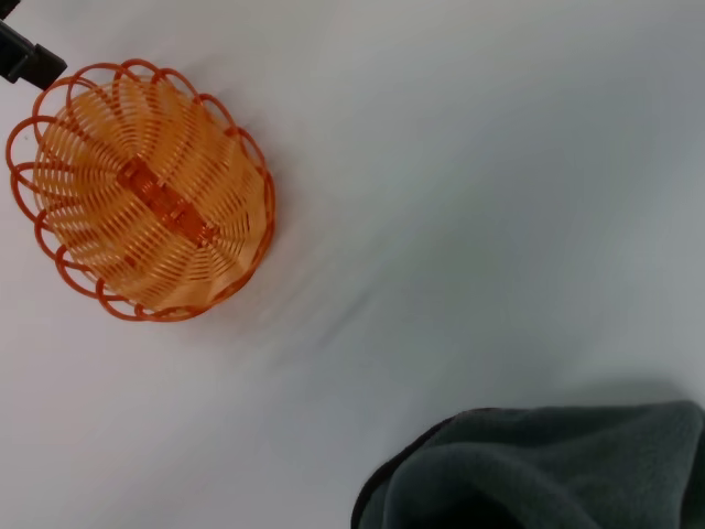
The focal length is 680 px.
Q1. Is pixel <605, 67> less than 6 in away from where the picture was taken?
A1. No.

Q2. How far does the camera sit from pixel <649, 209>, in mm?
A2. 340 mm.

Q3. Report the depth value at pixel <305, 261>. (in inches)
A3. 14.0 in.

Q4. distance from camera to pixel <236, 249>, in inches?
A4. 13.2 in.

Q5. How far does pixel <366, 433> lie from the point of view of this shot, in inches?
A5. 13.7 in.

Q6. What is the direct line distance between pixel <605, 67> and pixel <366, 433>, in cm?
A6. 22.0 cm.

